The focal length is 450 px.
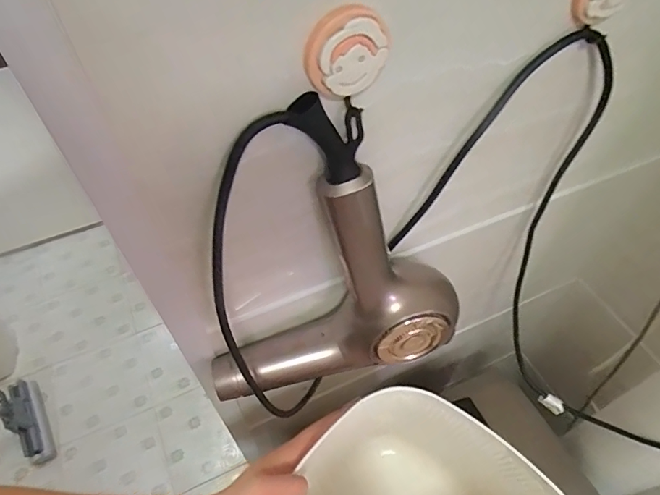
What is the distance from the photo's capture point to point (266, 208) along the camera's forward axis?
1.040 ft

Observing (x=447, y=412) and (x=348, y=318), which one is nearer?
(x=348, y=318)

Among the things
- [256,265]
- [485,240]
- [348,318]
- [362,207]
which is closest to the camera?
[362,207]

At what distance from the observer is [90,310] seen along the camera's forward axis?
172.0cm

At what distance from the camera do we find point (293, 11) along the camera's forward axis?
0.227m

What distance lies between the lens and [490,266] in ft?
1.904

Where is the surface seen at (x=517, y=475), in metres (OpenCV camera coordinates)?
(0.234, 0.284, 0.560)

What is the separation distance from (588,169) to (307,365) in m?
0.369

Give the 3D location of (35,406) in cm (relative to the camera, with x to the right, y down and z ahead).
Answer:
(-93.2, 50.3, 142.3)

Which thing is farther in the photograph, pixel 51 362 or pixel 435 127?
pixel 51 362

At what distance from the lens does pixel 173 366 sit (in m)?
1.547

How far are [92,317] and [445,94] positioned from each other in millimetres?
1751

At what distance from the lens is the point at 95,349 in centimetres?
161.7

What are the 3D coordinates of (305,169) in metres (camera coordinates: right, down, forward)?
(-0.016, -0.053, 0.303)

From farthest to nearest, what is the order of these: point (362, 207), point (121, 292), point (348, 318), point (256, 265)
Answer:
1. point (121, 292)
2. point (348, 318)
3. point (256, 265)
4. point (362, 207)

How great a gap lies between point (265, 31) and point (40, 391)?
5.464 ft

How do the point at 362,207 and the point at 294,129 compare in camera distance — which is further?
the point at 362,207

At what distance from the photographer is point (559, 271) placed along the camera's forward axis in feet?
2.360

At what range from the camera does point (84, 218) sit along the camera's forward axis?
192.4 centimetres

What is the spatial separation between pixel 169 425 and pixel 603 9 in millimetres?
1572

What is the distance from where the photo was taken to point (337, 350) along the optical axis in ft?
1.396

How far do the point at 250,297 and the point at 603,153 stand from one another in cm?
39.7

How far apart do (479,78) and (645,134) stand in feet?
0.940
